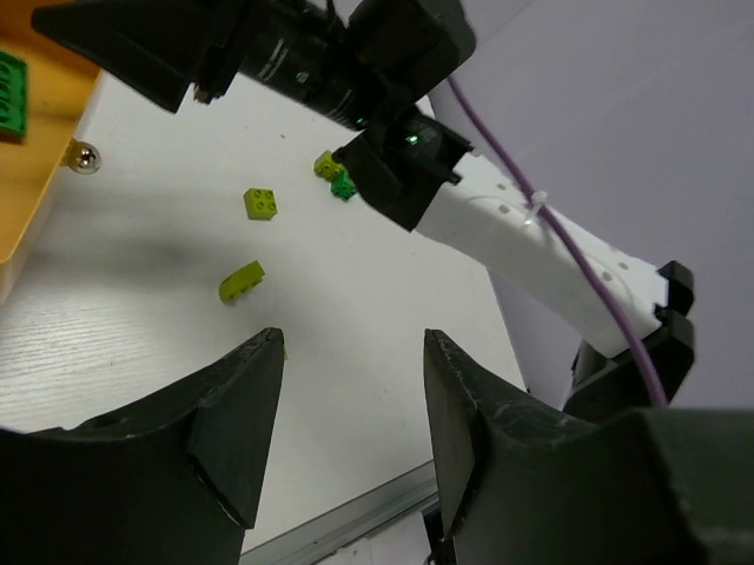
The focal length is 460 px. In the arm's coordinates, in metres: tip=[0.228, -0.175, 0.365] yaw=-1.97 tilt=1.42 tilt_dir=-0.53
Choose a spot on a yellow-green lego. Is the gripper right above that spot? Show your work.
Yellow-green lego: at (260, 203)
Going straight down, the gripper lands at: (91, 451)
Gap right in the image: about 0.105 m
Gap up in the image: about 0.295 m
Image right, in the arm's axes = (cos(yaw), sin(yaw)) = (cos(-1.97), sin(-1.97)) = (-0.389, -0.921)
Image up, in the arm's axes = (-sin(yaw), cos(yaw)) = (0.921, -0.389)
Move = gap right * image right + gap up * image up = 0.105 * (-0.389, -0.921) + 0.295 * (0.921, -0.389) = (0.231, -0.211) m
New position = tip + move = (0.228, -0.175) + (0.231, -0.211) = (0.459, -0.386) m
Length of the move = sqrt(0.231^2 + (-0.211)^2) = 0.313 m
Lined up (within 0.02 m)? 0.313 >= 0.02, so no
